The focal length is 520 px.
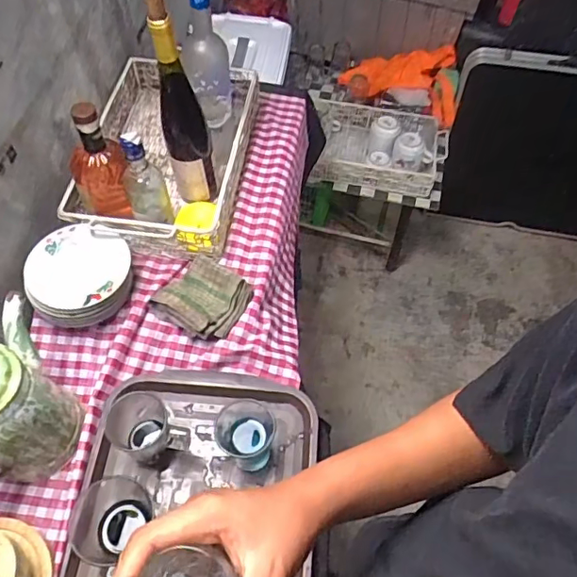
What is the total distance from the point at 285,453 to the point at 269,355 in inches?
5.73

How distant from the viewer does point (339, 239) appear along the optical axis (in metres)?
1.90

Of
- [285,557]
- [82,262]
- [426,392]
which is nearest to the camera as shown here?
[285,557]

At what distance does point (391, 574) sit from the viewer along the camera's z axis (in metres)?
0.41

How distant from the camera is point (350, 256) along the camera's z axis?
190.6 cm

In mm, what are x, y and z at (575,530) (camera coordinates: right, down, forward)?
(131, 111, 240)

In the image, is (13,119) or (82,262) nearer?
(13,119)

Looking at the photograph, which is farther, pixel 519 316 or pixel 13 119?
pixel 519 316

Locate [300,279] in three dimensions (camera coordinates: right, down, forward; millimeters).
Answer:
(40, -31, 1793)

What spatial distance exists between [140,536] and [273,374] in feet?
1.62

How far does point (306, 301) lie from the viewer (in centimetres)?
177.0

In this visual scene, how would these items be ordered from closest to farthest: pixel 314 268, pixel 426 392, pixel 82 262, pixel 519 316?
pixel 82 262 < pixel 426 392 < pixel 519 316 < pixel 314 268

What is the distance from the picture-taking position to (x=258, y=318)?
828mm

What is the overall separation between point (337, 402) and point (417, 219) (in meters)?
0.73

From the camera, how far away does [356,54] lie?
1763 mm

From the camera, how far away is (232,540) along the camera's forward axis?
0.32m

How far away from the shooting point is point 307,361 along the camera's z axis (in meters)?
1.61

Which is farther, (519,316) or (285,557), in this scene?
(519,316)

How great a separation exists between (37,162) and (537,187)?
1598 millimetres

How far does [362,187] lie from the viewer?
1492 millimetres

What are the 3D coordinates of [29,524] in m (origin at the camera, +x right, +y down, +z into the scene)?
(-0.335, 0.306, 0.679)

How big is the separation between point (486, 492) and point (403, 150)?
45.64 inches

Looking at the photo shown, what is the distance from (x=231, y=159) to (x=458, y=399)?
62.0cm
